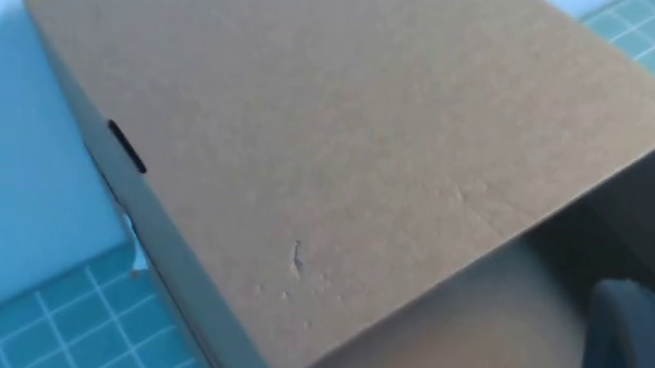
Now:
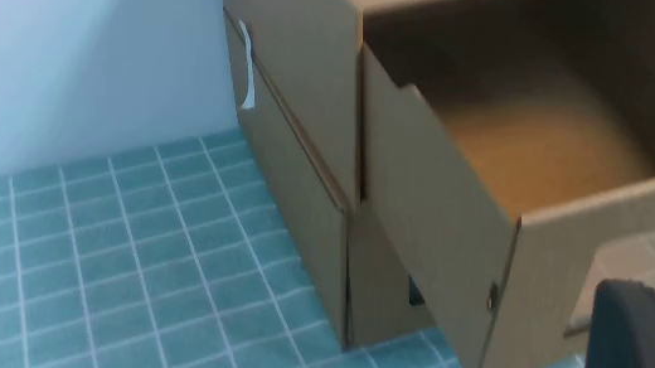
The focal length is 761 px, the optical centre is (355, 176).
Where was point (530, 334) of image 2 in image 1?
out of view
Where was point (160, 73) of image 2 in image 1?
[25, 223]
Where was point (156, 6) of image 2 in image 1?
[3, 165]
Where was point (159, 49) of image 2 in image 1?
[17, 202]
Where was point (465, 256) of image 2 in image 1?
out of view
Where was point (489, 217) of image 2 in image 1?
out of view
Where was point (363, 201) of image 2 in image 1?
out of view
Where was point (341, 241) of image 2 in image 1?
out of view
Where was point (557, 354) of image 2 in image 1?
out of view
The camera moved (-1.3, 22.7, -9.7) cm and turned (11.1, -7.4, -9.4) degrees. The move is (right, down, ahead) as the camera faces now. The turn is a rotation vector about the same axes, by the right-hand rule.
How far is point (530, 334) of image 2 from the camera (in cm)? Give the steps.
In image 1: out of view, so can't triangulate
Estimated depth ≈ 37.4 cm
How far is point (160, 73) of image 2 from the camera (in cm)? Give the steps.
In image 1: (25, 223)
Lens distortion: small
Corrected for the turn = (25, 223) rotated by (-11.1, 7.4, 9.4) degrees = (115, 322)
Shift in y = 322 − 73 = 249 px
Pixels from centre = 322 − 176 = 146 px
Depth = (focal length × move down − pixels from centre × move ahead) ÷ shift = (761 × 22.7 − 146 × (-9.7)) ÷ 249 = (17274.7 − (-1416.2)) ÷ 249 = 18690.9 ÷ 249 = 75.1 cm
